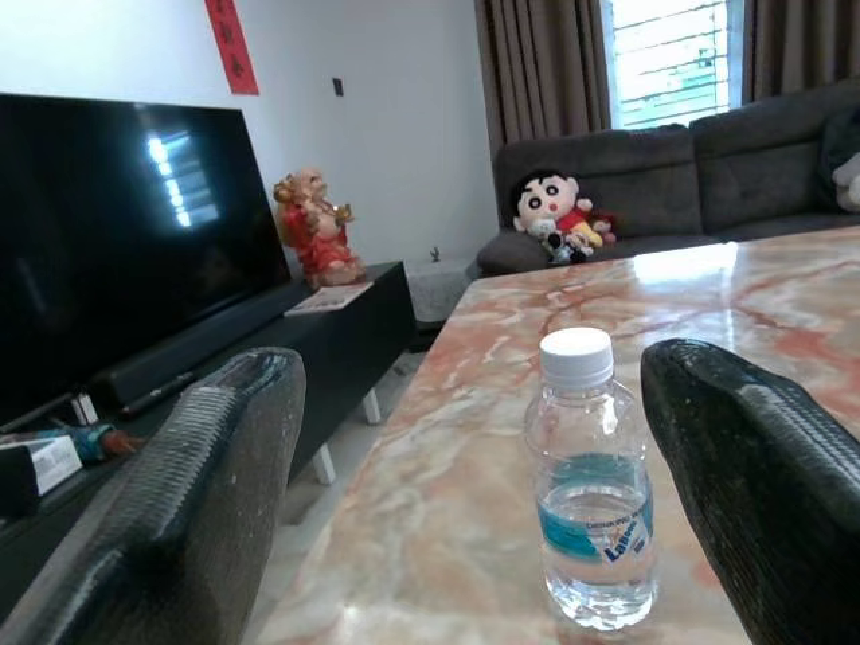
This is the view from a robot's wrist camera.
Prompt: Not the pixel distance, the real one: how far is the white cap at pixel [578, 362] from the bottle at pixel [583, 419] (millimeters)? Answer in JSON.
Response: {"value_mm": 24}

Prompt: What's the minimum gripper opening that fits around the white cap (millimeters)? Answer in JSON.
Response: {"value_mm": 27}

